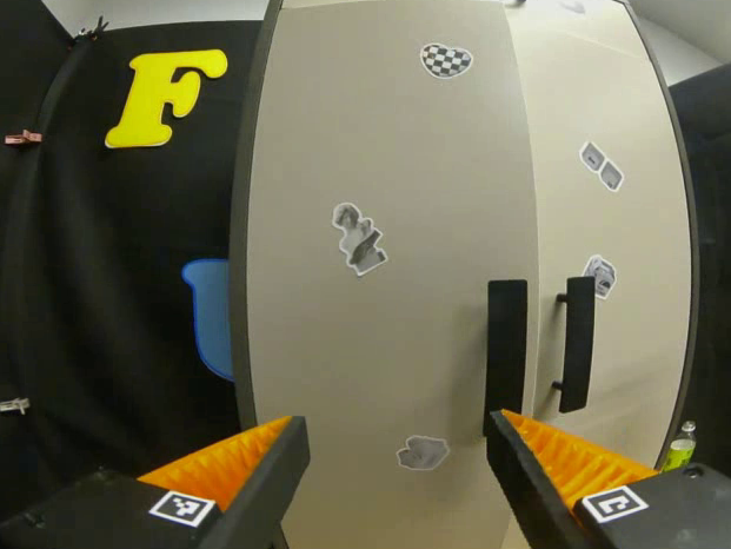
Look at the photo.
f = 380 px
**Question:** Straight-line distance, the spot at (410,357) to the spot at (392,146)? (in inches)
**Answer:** 8.1 inches

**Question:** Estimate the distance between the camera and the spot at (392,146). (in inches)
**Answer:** 12.1 inches

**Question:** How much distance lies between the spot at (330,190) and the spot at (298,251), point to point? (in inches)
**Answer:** 2.6 inches

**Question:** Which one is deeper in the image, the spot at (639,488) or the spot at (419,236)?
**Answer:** the spot at (419,236)

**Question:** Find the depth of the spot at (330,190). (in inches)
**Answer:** 12.3 inches

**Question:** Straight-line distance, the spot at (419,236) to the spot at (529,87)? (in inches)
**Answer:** 9.6 inches

